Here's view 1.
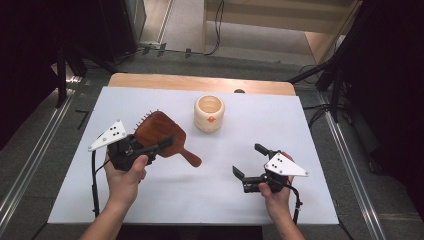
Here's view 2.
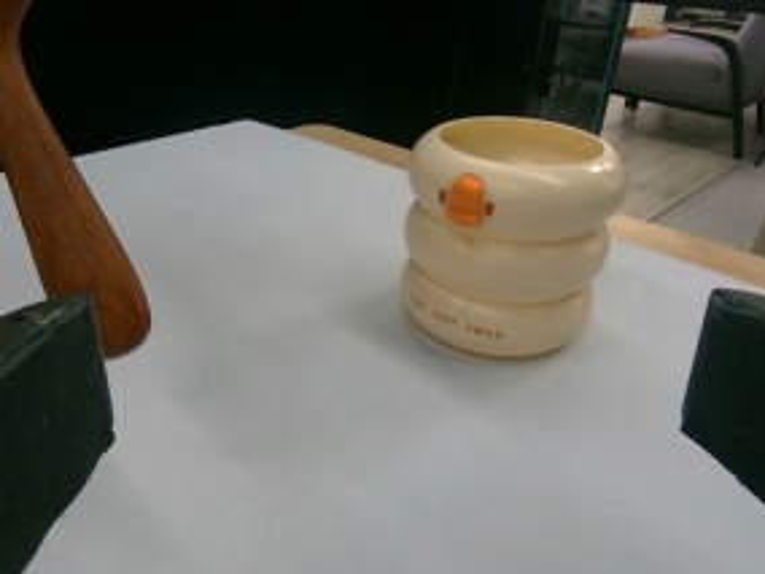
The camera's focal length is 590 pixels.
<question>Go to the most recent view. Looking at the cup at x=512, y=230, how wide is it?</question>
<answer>9.7 cm</answer>
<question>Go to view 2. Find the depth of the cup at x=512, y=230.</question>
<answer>25.6 cm</answer>
